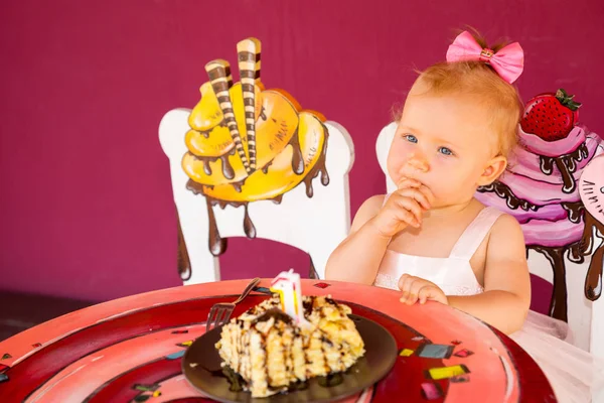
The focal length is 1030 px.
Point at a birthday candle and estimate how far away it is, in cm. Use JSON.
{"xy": [290, 295], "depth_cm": 95.1}
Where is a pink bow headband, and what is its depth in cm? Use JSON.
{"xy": [494, 59], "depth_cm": 130.2}
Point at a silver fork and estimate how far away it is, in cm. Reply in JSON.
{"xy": [227, 308], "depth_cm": 104.3}
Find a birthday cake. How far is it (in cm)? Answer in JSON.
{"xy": [289, 345], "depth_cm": 90.7}
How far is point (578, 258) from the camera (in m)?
1.34
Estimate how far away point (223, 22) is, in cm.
182.8
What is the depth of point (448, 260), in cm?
133.8
